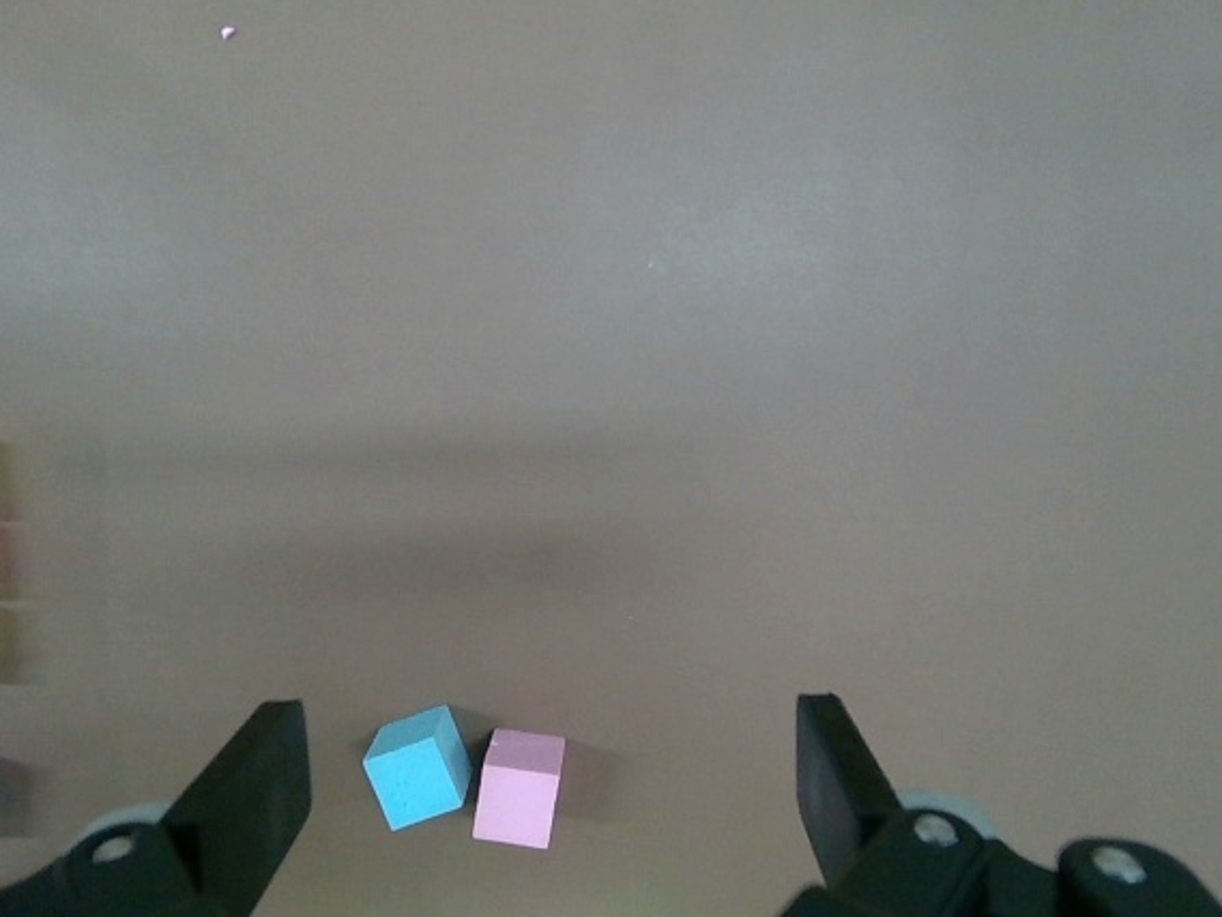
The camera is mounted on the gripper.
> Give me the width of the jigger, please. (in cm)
no jigger in this image
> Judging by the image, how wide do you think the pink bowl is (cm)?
not in this picture
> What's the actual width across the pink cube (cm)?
5.9 centimetres
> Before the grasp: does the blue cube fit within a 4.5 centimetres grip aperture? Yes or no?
no
